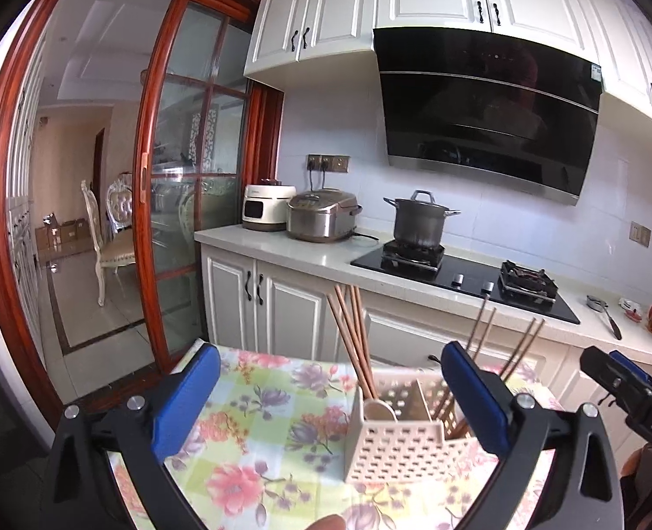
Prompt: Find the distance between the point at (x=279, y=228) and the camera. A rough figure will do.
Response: The depth is 126 centimetres.

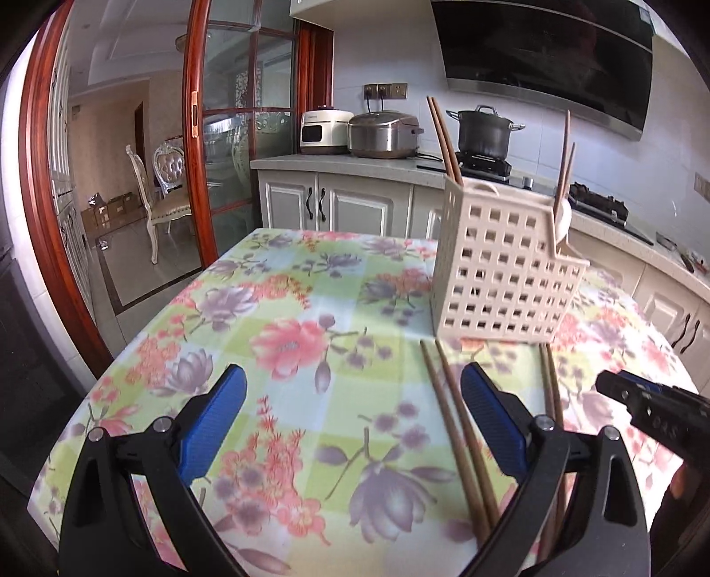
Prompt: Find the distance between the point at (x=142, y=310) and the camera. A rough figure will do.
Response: The depth is 144 centimetres.

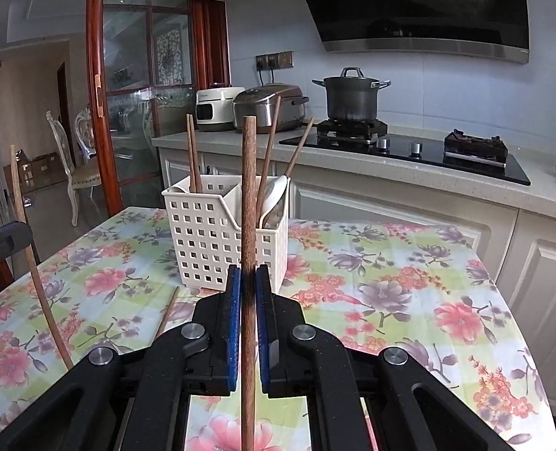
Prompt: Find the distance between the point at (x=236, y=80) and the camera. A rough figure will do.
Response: The depth is 164 centimetres.

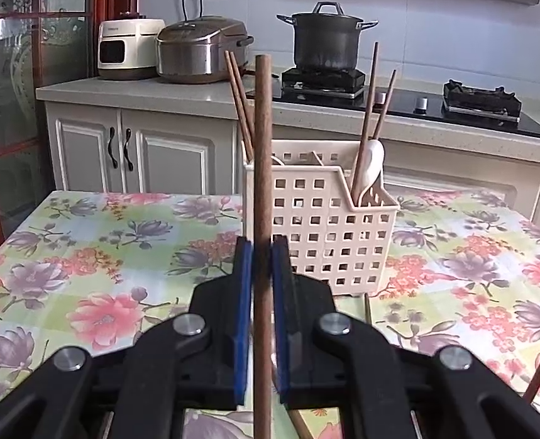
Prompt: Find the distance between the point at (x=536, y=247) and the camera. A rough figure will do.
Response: The depth is 49 centimetres.

